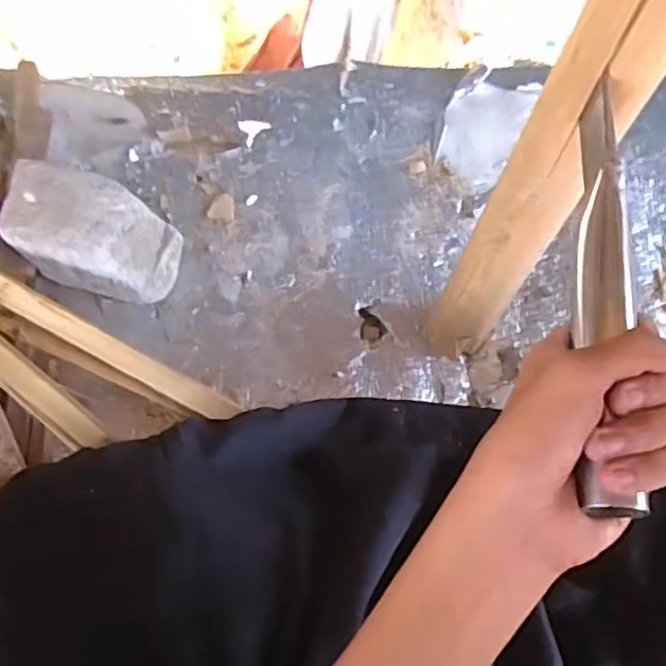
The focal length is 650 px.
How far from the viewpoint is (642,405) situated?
28.8cm

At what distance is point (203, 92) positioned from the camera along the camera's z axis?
820mm

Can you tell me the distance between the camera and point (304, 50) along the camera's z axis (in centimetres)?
133.5

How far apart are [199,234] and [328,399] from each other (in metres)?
0.24

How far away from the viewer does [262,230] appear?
2.380ft

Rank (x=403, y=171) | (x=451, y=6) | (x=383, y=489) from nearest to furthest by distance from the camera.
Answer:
(x=383, y=489)
(x=403, y=171)
(x=451, y=6)

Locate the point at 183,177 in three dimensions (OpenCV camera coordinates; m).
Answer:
(-0.168, -0.172, 0.757)

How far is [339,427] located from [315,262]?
0.659 feet

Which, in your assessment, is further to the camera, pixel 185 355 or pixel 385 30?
pixel 385 30

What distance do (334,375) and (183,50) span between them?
1.16 meters

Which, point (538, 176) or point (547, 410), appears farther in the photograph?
point (538, 176)

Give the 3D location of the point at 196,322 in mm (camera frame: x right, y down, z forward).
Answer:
(-140, -8, 679)

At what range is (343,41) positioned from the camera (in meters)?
1.30

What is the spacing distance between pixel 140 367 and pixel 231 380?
0.293 ft

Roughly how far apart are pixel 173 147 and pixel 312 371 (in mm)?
322

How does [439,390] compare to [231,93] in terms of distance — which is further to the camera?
[231,93]

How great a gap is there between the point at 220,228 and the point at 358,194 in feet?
0.52

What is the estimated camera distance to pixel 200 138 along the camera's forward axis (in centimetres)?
78.3

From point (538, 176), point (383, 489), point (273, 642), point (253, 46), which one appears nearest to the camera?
point (273, 642)

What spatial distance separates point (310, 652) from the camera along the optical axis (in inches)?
15.40

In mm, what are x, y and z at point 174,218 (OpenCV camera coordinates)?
(-174, -123, 734)

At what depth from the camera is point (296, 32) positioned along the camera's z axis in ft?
4.37

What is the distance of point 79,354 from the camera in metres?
0.61
